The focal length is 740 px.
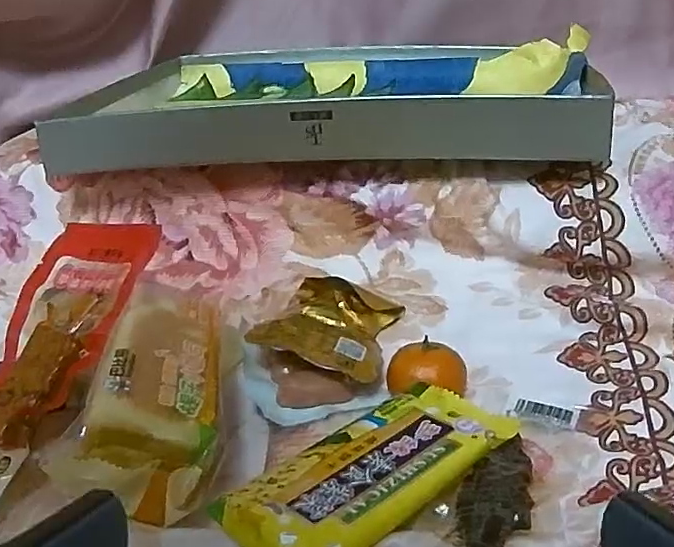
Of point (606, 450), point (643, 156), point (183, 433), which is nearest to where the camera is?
point (183, 433)

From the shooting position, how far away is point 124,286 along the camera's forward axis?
1.101 ft

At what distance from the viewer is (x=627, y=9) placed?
68.5cm

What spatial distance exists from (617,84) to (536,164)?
0.368 m

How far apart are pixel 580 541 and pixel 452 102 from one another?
0.235 m

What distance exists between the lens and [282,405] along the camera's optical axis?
1.084 ft

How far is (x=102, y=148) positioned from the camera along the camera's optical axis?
0.431m

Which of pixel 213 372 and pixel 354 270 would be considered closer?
pixel 213 372

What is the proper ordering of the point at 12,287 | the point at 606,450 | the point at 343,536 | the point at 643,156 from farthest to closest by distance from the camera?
1. the point at 12,287
2. the point at 643,156
3. the point at 606,450
4. the point at 343,536

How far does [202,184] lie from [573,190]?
0.745 ft

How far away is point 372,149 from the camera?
405 mm

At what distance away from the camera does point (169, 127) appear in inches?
16.36

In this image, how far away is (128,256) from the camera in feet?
1.138

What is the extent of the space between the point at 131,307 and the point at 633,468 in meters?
0.226

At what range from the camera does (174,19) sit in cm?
68.8

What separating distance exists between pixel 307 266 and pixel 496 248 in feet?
0.368

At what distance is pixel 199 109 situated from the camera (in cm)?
40.6

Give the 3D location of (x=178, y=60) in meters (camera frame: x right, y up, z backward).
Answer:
(-0.145, 0.196, -0.649)

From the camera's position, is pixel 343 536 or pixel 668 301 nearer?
pixel 343 536

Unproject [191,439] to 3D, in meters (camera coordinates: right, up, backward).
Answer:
(-0.054, -0.061, -0.264)

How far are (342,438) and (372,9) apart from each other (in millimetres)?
544

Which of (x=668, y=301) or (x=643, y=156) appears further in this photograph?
(x=643, y=156)

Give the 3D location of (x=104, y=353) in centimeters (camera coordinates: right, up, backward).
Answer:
(-9.3, -3.1, -28.5)
